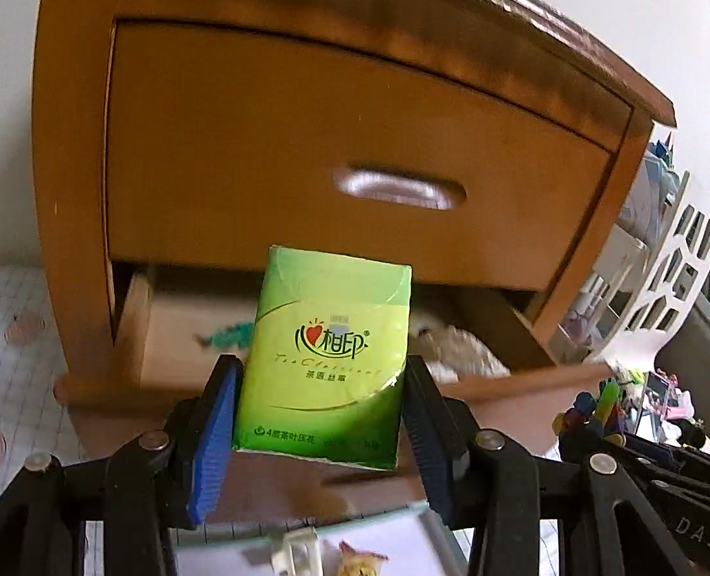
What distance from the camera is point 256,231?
9.61 inches

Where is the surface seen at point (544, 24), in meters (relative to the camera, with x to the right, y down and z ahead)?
(0.115, -0.149, 0.175)

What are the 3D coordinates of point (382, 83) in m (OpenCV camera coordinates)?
(0.018, -0.116, 0.207)

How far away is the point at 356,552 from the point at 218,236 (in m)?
0.34

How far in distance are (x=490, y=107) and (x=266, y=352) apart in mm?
217

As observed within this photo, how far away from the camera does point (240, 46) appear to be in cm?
17.2

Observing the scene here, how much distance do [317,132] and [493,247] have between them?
0.567ft

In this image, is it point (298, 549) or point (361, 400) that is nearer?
point (361, 400)

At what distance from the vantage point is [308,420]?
0.10m

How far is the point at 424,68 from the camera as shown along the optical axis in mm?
206

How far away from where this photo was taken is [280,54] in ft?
0.59

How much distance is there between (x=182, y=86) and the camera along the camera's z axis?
0.18 metres

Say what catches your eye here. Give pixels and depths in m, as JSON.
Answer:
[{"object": "green tissue pack", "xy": [329, 350], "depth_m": 0.112}, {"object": "wooden nightstand", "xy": [294, 129], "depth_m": 0.211}]

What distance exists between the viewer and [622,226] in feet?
2.29

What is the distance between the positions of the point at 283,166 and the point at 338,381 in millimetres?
154

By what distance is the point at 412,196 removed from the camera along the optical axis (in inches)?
10.25

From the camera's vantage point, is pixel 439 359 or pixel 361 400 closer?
pixel 361 400

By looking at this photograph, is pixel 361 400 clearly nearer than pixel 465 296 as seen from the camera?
Yes
